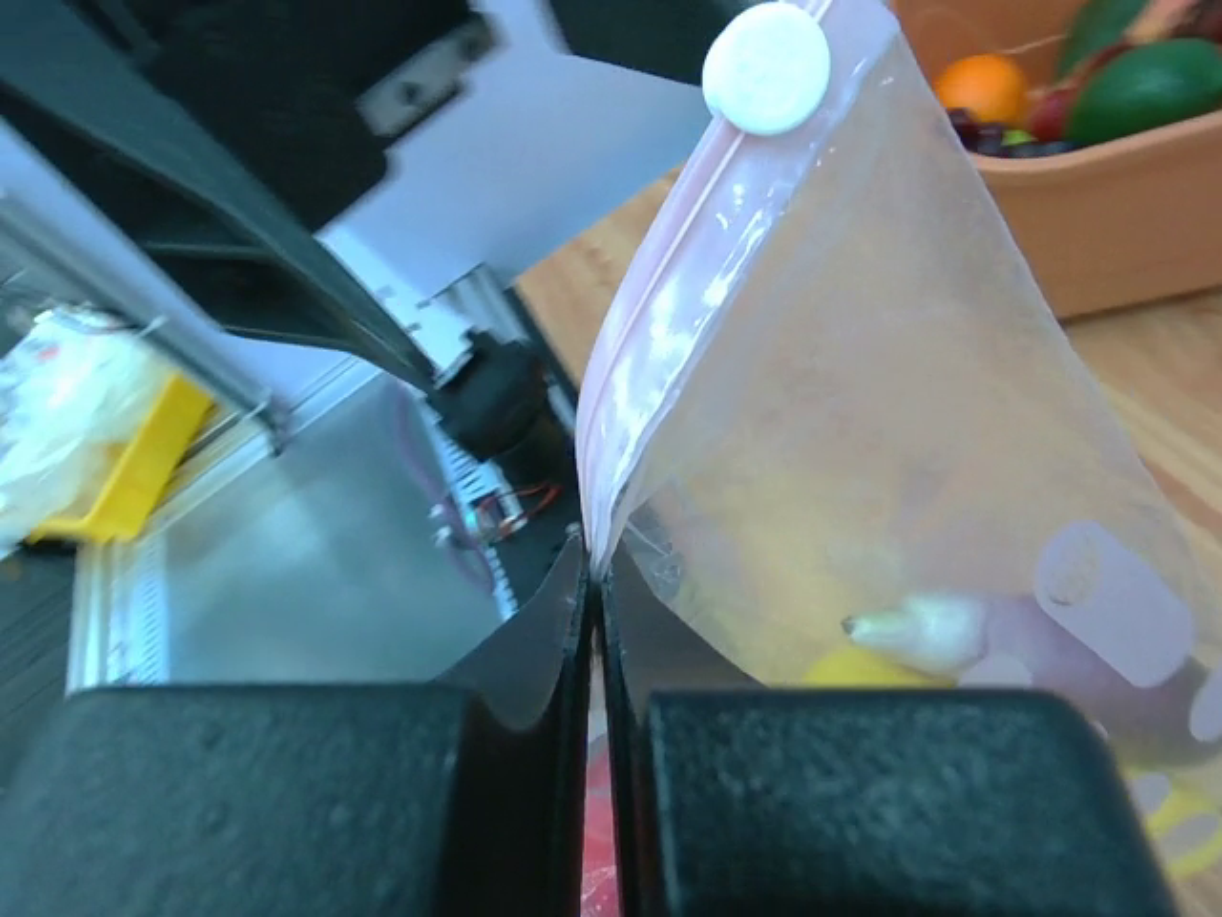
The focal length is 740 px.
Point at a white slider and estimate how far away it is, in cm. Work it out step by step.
Location: (768, 65)
Opposite edges: (714, 41), (823, 95)
Span in pixels = √((823 − 714)² + (95 − 41)²) = 122 px
Physical span ≈ 1.7 cm
Depth = focal length × physical span / span in pixels = 740 × 1.7 / 122 = 10.3 cm
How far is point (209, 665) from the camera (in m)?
0.693
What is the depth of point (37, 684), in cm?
211.9
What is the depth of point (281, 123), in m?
0.165
